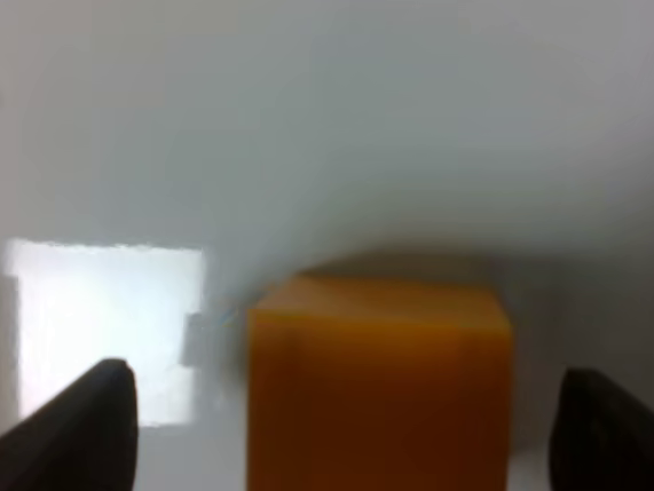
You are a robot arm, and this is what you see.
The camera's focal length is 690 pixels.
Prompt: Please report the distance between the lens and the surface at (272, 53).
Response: ~5.9 in.

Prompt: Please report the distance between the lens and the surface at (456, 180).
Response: ~5.9 in.

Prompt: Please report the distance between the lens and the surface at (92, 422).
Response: ~4.0 in.

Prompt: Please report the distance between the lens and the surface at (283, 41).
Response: ~5.9 in.

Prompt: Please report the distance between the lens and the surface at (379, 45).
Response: ~5.8 in.

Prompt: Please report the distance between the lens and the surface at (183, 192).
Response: ~6.1 in.

